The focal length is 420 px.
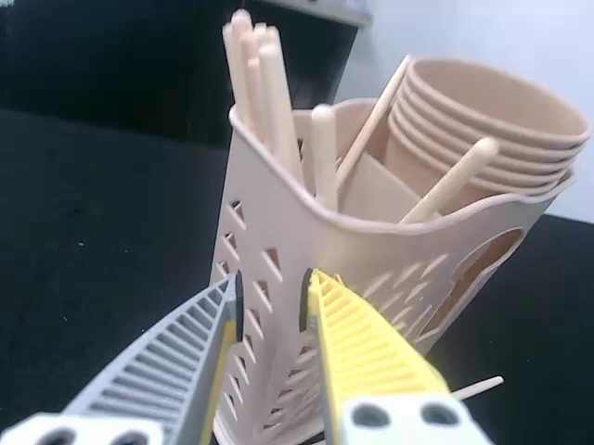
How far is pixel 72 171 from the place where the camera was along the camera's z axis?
1.205 ft

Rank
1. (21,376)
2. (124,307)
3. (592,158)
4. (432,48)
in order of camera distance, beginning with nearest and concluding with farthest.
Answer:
(21,376) → (124,307) → (592,158) → (432,48)

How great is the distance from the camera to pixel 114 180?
1.222 ft

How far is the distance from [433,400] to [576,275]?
0.471 metres

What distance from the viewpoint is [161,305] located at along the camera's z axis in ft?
0.913

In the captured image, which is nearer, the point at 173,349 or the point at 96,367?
the point at 173,349

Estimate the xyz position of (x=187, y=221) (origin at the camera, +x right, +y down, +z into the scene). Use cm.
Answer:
(-8.3, 0.3, 35.4)

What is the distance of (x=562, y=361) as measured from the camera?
0.344 metres

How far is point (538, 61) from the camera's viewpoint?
0.831 meters

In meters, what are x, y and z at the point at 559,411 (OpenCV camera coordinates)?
(0.195, 0.139, 0.301)

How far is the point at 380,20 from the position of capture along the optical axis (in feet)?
4.125

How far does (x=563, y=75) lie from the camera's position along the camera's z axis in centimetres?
77.9

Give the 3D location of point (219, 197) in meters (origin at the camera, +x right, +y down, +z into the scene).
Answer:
(-0.063, -0.019, 0.394)

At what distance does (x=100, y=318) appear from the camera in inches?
10.18

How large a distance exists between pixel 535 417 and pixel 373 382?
0.911 ft

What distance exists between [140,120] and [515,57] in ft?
2.520

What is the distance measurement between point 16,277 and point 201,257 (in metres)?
0.120

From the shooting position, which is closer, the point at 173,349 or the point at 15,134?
the point at 173,349

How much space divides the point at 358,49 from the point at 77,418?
1.434 m

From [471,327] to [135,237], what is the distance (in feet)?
0.913

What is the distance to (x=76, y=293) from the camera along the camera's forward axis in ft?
0.880

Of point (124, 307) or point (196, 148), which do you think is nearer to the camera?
point (124, 307)

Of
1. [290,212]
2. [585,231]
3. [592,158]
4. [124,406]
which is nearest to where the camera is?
[124,406]
